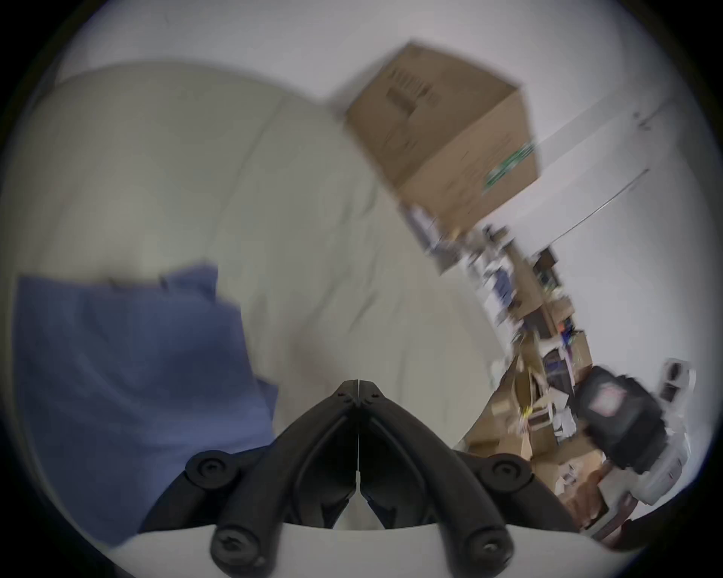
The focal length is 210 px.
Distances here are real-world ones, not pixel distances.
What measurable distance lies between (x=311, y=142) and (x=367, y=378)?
47.8 cm

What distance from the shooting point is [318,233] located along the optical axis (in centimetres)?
28.3

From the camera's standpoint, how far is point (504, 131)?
40.1 cm

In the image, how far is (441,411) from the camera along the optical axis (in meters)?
0.31

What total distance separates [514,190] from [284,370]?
3.268 feet

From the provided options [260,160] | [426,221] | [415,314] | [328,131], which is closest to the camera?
[260,160]

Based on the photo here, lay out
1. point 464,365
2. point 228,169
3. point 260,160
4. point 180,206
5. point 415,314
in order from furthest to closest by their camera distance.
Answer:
point 464,365
point 415,314
point 260,160
point 228,169
point 180,206

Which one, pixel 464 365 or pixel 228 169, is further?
pixel 464 365

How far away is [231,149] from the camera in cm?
22.3

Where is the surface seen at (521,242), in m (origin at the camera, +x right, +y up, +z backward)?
(1.997, 0.590, -2.161)

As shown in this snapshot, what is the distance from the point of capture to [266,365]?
164 millimetres

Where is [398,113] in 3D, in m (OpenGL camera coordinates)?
(0.123, 0.586, -0.547)

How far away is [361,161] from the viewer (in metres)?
0.55

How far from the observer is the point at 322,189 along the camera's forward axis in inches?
13.27

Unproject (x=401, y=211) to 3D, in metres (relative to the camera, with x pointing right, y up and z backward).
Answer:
(0.111, 0.219, -0.563)

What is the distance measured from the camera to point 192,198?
0.540ft

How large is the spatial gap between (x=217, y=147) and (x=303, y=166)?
0.16 m

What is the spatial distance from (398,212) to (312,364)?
1.553ft

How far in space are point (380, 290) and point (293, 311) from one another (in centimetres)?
15.6

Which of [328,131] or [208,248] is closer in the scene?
[208,248]

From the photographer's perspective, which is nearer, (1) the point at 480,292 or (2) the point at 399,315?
(2) the point at 399,315

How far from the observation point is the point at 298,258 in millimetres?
239
